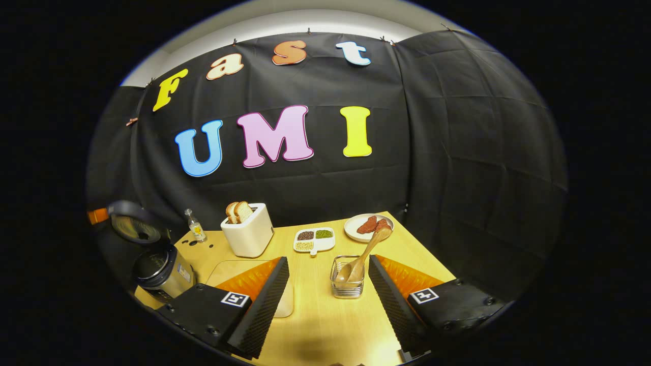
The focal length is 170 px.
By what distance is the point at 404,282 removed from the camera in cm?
8.3

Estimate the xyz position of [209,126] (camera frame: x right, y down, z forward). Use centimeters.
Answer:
(-60.7, -36.0, 62.6)

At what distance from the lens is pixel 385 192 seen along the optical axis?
36.93 inches

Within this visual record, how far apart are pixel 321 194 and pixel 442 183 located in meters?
0.676

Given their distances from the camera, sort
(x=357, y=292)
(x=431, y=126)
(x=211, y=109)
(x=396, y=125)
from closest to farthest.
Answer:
(x=357, y=292), (x=211, y=109), (x=431, y=126), (x=396, y=125)

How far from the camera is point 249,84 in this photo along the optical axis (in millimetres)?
620

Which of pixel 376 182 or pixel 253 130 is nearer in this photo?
pixel 253 130

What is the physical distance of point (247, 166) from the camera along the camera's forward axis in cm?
72.9

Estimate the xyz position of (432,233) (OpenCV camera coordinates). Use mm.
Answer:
(649, 320, 802)

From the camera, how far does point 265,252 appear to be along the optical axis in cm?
54.3

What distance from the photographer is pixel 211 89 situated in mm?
562

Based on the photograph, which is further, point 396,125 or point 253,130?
point 396,125

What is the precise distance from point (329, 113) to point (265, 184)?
52.5 centimetres

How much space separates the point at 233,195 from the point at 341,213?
23.48 inches

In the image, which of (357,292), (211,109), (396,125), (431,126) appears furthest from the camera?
(396,125)

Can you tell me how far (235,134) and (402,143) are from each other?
3.085 feet

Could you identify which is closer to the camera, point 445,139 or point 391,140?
point 445,139

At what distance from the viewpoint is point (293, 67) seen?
0.650 meters

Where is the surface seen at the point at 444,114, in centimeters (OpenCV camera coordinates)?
(64.9, -45.3, 63.0)

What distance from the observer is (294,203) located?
82.3 centimetres

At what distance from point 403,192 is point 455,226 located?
43.5cm

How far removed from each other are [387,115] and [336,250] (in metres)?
0.864

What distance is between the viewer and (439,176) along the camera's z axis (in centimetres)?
74.9
